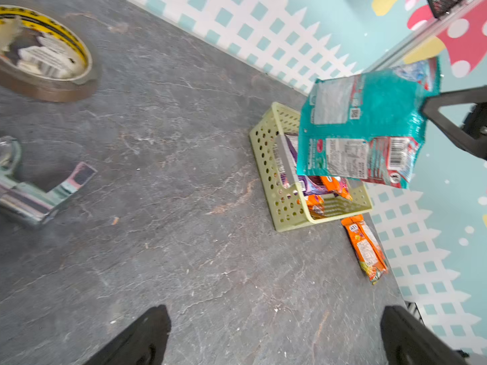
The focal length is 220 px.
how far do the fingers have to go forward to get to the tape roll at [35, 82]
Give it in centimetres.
17.1 centimetres

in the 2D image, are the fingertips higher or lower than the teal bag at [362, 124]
lower

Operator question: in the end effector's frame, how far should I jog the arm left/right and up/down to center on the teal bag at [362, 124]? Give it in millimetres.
right 113 millimetres, up 35 millimetres

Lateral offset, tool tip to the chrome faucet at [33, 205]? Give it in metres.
left 0.188 metres

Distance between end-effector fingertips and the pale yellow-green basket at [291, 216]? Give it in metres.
0.276 metres

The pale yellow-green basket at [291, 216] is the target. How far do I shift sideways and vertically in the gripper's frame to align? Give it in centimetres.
right 3.4 centimetres, down 10.8 centimetres

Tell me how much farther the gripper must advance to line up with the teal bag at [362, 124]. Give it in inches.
8.7 inches

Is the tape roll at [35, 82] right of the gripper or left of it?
left

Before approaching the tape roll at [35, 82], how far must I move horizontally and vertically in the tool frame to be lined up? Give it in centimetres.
left 22.3 centimetres, up 8.1 centimetres

